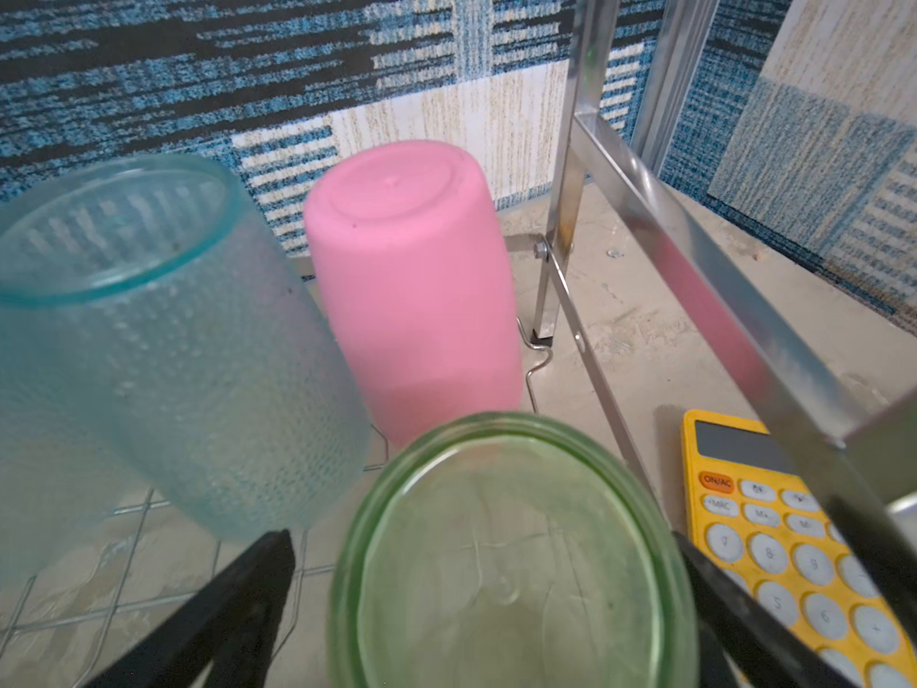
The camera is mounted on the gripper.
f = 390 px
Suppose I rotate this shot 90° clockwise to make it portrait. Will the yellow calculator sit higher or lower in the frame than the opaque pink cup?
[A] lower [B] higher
A
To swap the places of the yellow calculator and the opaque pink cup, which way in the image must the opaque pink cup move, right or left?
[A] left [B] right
B
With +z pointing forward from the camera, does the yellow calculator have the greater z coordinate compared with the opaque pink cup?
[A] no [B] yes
B
